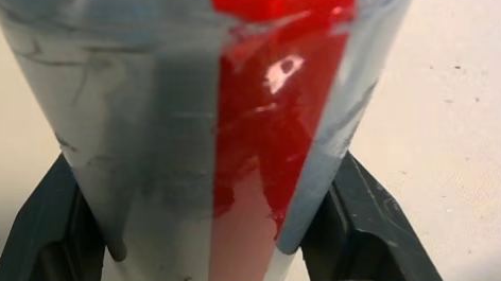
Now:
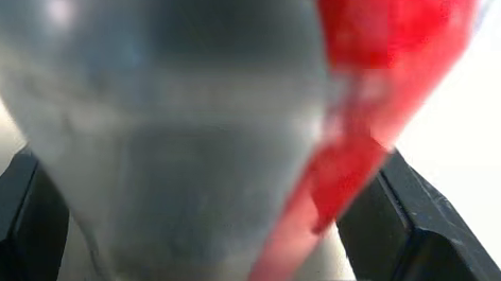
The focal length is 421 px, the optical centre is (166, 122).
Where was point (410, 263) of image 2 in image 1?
on the gripper
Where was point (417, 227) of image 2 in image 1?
on the gripper
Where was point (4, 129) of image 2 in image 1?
hidden
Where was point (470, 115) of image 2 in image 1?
[420, 175]
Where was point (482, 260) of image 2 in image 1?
on the gripper
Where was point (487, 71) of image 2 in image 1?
[432, 126]
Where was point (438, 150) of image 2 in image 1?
hidden
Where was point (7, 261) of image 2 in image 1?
on the gripper
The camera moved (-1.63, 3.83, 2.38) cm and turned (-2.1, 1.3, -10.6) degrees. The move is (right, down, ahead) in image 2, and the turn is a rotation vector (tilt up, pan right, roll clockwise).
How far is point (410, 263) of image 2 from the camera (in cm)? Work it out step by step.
Match in image 1: it moves with the camera, so can't triangulate
Depth ≈ 7.7 cm
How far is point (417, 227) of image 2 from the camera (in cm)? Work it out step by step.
Match in image 1: it moves with the camera, so can't triangulate
Depth ≈ 7.6 cm
